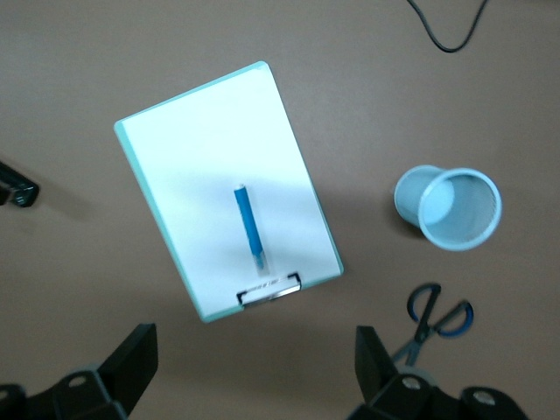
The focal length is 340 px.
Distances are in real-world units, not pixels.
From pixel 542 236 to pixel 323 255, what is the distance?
306 millimetres

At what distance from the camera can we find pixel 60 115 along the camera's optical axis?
0.45 meters

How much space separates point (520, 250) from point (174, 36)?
0.55 m

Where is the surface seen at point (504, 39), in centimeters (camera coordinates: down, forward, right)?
(-21.6, 42.2, 28.0)

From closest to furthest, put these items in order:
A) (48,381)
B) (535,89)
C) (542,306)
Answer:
(535,89) < (542,306) < (48,381)

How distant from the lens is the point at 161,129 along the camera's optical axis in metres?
0.45

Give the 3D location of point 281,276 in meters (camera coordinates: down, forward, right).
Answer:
(0.093, 0.483, -0.001)

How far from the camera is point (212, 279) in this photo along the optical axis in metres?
0.49

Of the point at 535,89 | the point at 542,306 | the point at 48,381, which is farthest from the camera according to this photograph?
the point at 48,381

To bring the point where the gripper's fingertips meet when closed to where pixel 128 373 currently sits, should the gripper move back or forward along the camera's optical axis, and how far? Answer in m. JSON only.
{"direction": "back", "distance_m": 0.043}

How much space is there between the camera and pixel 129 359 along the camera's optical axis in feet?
0.40

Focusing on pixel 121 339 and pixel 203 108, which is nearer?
pixel 203 108

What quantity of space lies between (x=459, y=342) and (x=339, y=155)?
0.33m

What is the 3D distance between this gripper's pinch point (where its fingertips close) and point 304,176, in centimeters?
31.7

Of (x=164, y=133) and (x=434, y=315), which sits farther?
(x=434, y=315)

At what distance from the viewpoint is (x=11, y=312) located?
50.8cm

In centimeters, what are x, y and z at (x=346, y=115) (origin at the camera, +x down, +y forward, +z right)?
(-12.7, 44.5, 8.5)

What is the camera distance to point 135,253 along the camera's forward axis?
0.49 m

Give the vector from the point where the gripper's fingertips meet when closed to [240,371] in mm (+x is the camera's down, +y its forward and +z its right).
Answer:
(185, 351, -53)

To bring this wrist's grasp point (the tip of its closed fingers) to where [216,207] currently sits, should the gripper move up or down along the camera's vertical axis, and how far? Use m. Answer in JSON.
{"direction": "up", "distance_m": 0.065}

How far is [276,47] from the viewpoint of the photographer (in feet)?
1.42

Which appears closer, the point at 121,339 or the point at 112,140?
the point at 112,140

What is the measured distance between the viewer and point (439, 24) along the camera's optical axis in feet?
1.38

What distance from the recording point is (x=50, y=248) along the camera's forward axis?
19.23 inches

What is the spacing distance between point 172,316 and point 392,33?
1.615 ft

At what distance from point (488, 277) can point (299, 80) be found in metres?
0.38

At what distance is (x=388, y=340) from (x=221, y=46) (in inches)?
18.56
